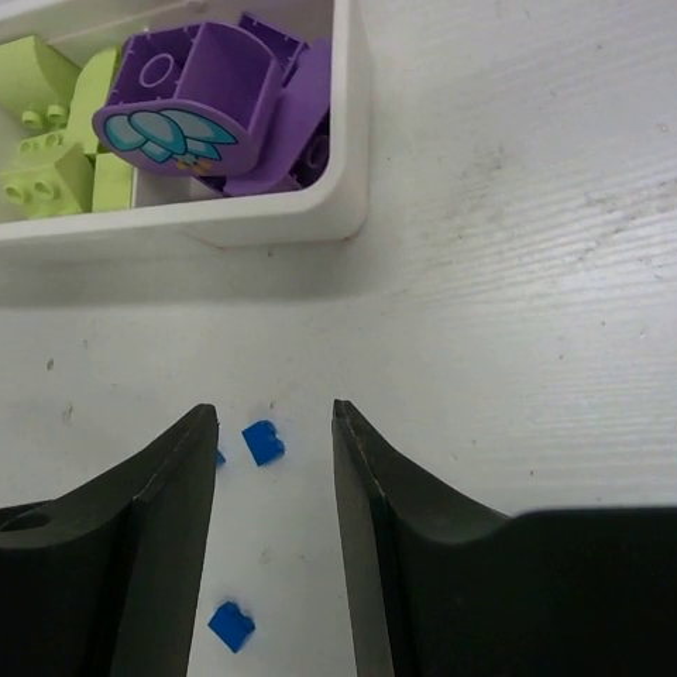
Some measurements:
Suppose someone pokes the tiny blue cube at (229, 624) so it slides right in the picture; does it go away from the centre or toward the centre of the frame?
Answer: toward the centre
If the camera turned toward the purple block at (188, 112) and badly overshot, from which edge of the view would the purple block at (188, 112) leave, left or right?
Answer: right
